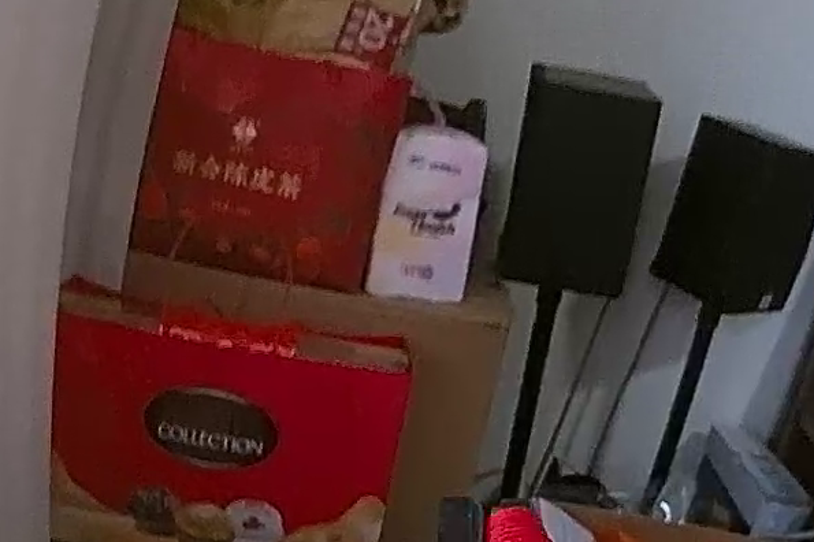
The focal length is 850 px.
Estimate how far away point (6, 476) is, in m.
0.508
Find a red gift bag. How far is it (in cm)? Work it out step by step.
Location: (270, 151)
Edges: (149, 137), (381, 185)
Apparent size = √((381 - 149)² + (185 - 137)²) = 237 px
Actual size ≈ 22.0 cm
Depth = focal length × actual size / apparent size = 850 × 22.0 / 237 = 78.9 cm
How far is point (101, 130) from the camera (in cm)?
66.2
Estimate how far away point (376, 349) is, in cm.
72.8
